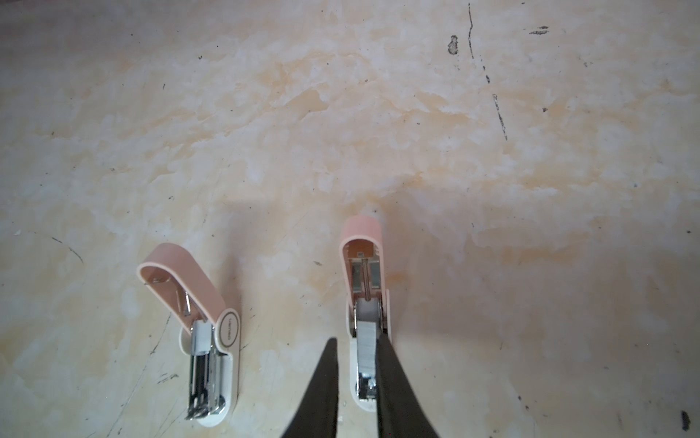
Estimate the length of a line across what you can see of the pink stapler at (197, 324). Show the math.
Real span ≈ 10.9 cm
Edges: (170, 243), (227, 412)
Apparent span = √((227 - 170)² + (412 - 243)²) = 178 px
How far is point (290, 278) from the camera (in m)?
0.18
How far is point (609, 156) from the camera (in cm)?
18.1
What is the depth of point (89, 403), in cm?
17.8
